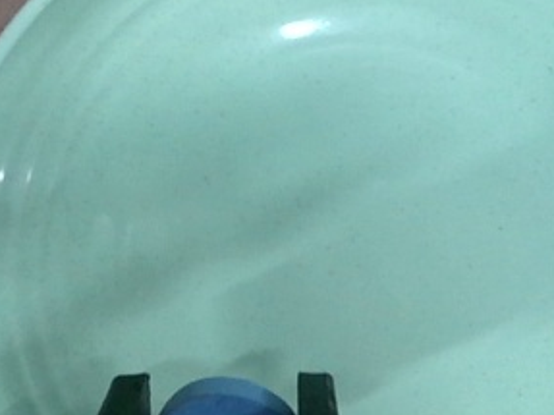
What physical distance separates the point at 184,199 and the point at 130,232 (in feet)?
0.05

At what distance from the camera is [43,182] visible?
170 millimetres

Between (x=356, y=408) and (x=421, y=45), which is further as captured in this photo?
(x=356, y=408)

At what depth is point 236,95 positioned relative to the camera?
17.2 centimetres

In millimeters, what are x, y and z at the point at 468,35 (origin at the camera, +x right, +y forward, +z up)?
(44, 170, 40)

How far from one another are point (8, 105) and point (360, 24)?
0.08 meters

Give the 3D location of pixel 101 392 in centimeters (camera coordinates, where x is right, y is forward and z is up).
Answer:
(-4.3, 18.8, -4.5)

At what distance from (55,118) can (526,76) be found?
0.11 m

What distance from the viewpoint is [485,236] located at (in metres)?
0.18

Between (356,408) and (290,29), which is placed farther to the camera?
(356,408)

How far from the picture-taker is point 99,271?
0.18 metres

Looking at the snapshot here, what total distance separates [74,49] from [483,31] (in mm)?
92

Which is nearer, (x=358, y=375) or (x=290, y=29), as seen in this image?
(x=290, y=29)

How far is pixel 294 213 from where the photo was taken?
0.591 feet

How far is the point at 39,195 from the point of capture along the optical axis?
17.1cm

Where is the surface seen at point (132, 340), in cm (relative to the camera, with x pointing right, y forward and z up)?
(-3.6, 18.6, -3.2)

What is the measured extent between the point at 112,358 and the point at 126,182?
0.146ft

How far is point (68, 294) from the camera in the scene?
0.591 ft

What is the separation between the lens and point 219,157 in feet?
0.58

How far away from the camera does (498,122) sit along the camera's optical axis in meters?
0.18
